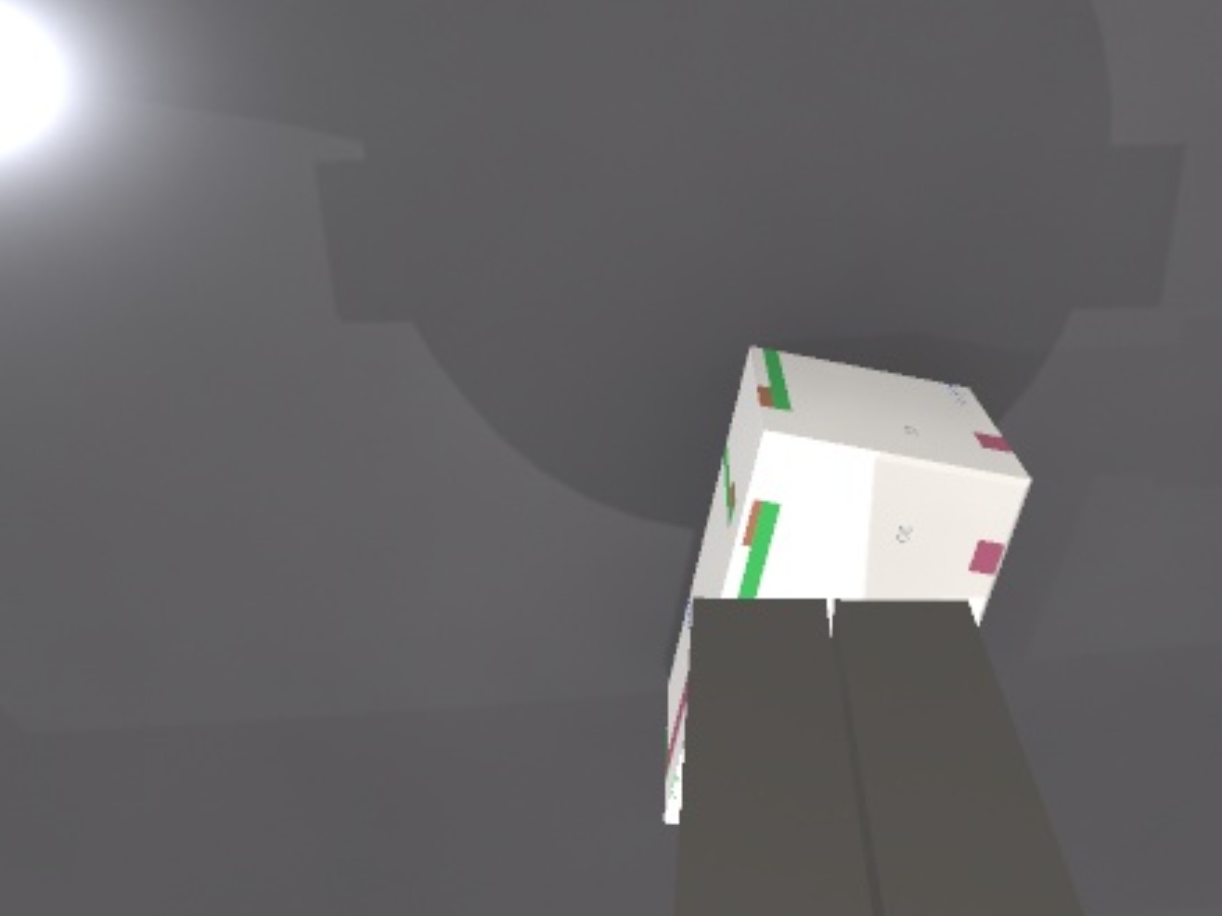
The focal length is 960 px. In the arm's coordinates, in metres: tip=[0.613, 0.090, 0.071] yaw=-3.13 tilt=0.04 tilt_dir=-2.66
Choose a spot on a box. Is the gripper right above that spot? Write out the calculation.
Box: at (850, 499)
Spot straight below the gripper: (798, 539)
Gap right in the picture ≈ 0.007 m
Gap up in the picture ≈ 0.006 m
Picture right, in the arm's axes = (cos(yaw), sin(yaw)) = (cos(-3.13), sin(-3.13)) = (-1.000, -0.012)
Picture up, in the arm's axes = (-sin(yaw), cos(yaw)) = (0.012, -1.000)
Move = gap right × picture right + gap up × picture up = 0.007 × (-1.000, -0.012) + 0.006 × (0.012, -1.000) = (-0.007, -0.006) m
New position = tip + move = (0.613, 0.090) + (-0.007, -0.006) = (0.606, 0.084) m
Length of the move = √((-0.007)² + (-0.006)²) = 0.009 m
Lined up (within 0.02 m)? 0.009 < 0.02, so yes
